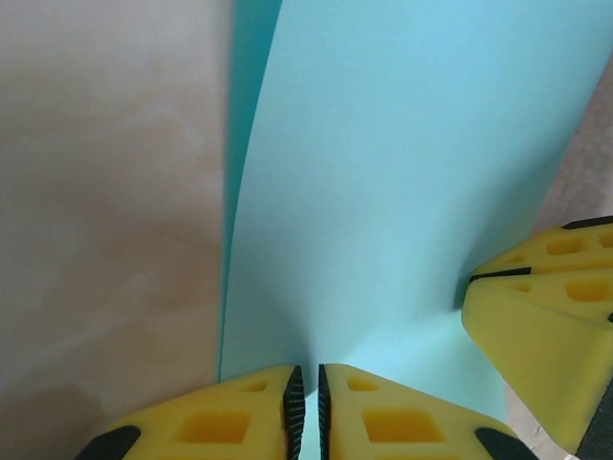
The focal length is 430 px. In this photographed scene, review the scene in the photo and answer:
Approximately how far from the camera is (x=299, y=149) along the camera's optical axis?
0.077 metres

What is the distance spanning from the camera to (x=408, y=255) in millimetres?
102

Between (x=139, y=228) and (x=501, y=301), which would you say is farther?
(x=501, y=301)

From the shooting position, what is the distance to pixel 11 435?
2.41 inches

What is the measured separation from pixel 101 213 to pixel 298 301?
0.135 feet

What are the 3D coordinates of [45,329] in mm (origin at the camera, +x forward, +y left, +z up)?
(60, 37, -14)

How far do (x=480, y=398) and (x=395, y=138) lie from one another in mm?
99

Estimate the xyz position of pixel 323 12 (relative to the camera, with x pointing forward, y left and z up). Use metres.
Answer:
(0.072, -0.003, 0.037)

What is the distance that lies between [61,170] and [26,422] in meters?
0.037

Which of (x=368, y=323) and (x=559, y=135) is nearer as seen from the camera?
(x=368, y=323)

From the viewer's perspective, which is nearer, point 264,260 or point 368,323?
point 264,260

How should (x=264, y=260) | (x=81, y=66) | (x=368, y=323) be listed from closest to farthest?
(x=81, y=66), (x=264, y=260), (x=368, y=323)

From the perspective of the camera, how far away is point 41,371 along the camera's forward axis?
61mm

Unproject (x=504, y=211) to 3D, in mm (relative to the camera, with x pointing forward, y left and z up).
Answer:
(123, -56, 5)

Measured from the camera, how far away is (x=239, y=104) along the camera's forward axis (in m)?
0.068

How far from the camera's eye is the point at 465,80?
0.098m

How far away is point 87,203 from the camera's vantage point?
5.9cm

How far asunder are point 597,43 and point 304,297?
121 millimetres

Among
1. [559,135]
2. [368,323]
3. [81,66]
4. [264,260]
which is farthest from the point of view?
[559,135]

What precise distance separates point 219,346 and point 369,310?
3.7 cm

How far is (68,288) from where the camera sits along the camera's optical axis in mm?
61

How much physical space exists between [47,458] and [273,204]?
0.053 metres

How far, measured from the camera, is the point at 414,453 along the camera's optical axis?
5.9 centimetres
